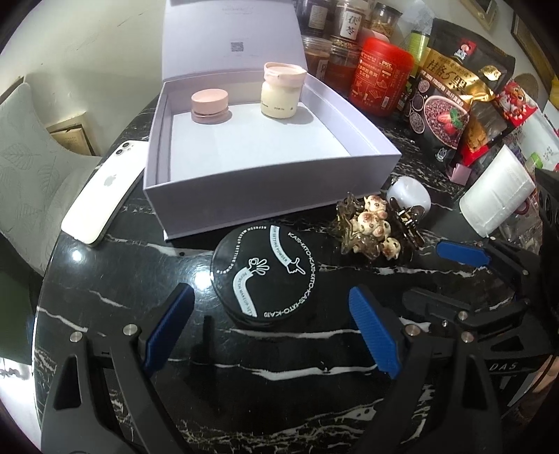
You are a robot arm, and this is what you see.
(1) How far are point column 183, row 51 and point column 334, row 352 from each other? Use centimeters.
Solution: 39.6
(2) Compute the depth of the round black powder tin located at column 267, row 276 in camera coordinates. Use centimeters.
Solution: 12.5
(3) What's the camera's distance to the red canister located at column 381, row 79? Use centimeters.
Solution: 28.0
(4) Roughly how much farther back than the small white round case located at column 409, row 196 is the cream jar located at column 281, row 91? Use centimeters.
Solution: 6.3
(5) depth from camera for the white phone located at column 105, row 192
Use centimeters.
Solution: 17.4
(6) How far into the scene is the open lilac box located at column 245, row 206, counting from the camera? Use centimeters.
Solution: 16.4
